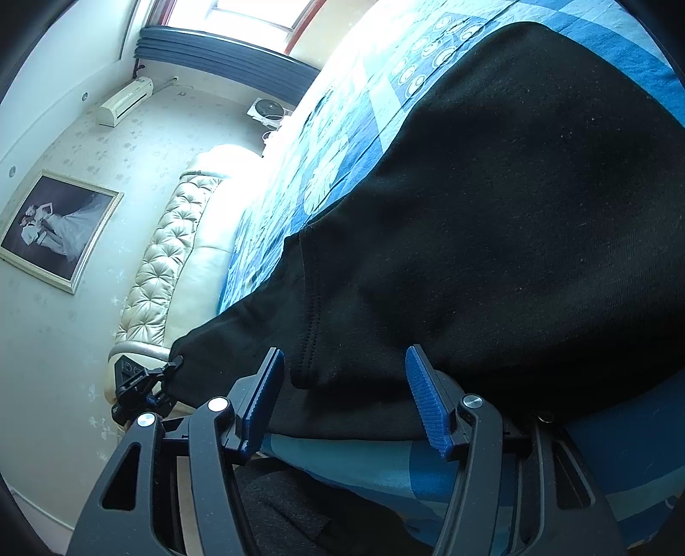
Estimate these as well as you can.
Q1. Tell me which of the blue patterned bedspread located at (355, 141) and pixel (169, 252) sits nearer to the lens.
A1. the blue patterned bedspread located at (355, 141)

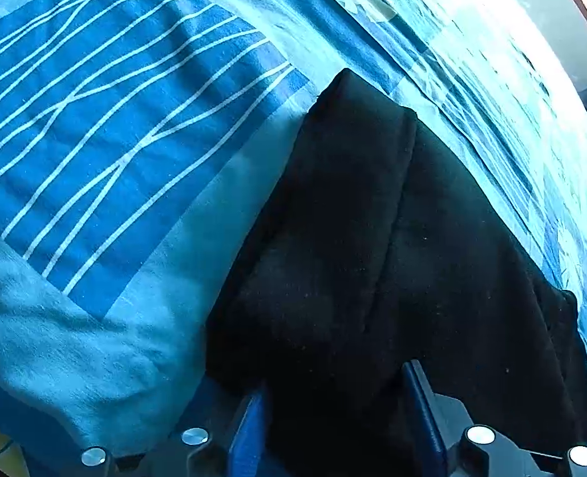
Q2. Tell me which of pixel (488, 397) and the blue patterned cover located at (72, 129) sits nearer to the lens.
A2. the blue patterned cover located at (72, 129)

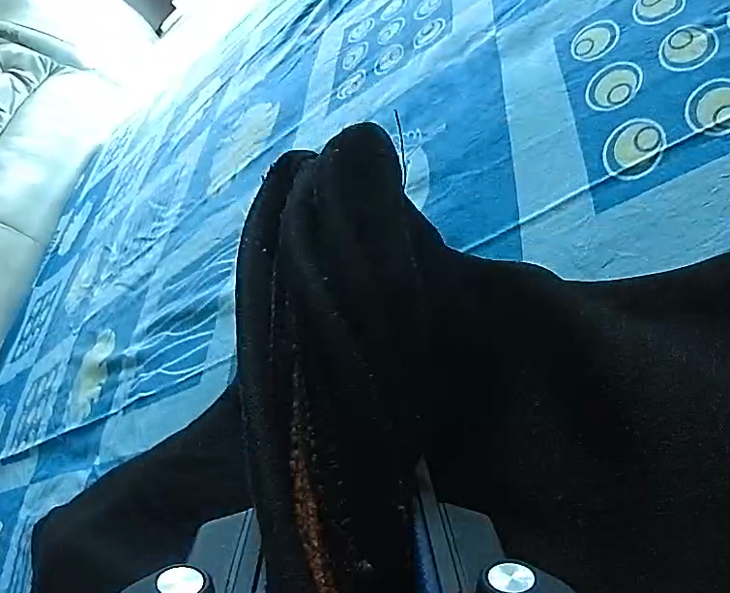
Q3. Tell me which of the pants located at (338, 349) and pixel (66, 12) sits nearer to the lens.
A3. the pants located at (338, 349)

